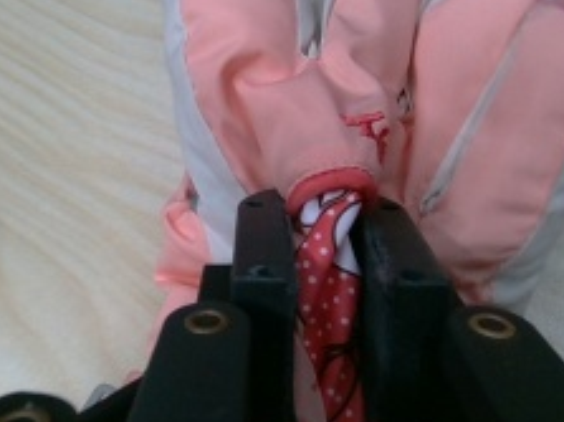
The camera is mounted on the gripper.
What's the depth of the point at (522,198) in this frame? Approx. 9.2 centimetres
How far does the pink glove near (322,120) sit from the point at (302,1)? Approx. 2.4 centimetres
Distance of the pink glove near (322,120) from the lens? Approx. 8.8 centimetres
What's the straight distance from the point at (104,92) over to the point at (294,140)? Approx. 11.0 centimetres
